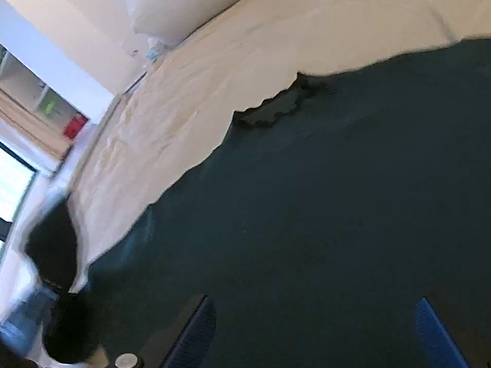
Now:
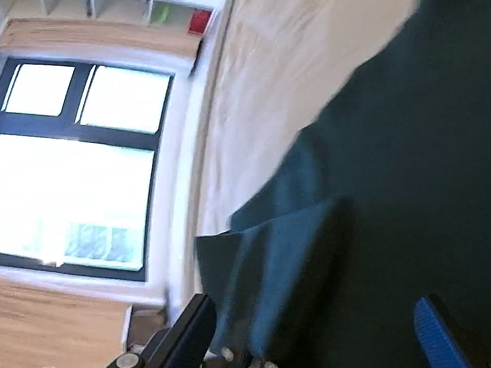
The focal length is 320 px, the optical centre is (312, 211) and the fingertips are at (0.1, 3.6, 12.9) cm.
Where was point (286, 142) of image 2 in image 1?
[137, 214]
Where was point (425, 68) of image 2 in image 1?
[219, 169]
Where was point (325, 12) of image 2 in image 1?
[179, 139]
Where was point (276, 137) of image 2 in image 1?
[130, 213]
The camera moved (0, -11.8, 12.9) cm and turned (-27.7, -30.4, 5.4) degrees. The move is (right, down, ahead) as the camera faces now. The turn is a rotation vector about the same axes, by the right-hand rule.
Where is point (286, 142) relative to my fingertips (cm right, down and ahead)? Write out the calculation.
Match in image 1: (137, 214)
Lens distortion: too large to triangulate
Estimated depth ≈ 26.7 cm
Right of the camera = (x − centre x) × depth ÷ focal length = (286 − 312) × 26.7 ÷ 320 = -2.2 cm
Down from the camera = (y − centre y) × depth ÷ focal length = (142 − 211) × 26.7 ÷ 320 = -5.8 cm
From the fingertips = (right, down, depth) − fingertips = (-2.2, -5.8, 26.7) − (0.1, 3.6, 12.9) = (-2.3, -9.4, 13.8) cm
Would closing now pinch that exact spot? no
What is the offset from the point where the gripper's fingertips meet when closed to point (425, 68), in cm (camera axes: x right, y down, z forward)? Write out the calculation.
Match in image 1: (219, 169)
Lens distortion: too large to triangulate
Estimated depth ≈ 13.7 cm
Right of the camera ≈ 5.5 cm
Down from the camera ≈ -6.9 cm
From the fingertips = (right, down, depth) − fingertips = (5.5, -6.9, 13.7) − (0.1, 3.6, 12.9) = (5.4, -10.5, 0.8) cm
Would closing now pinch that exact spot? no
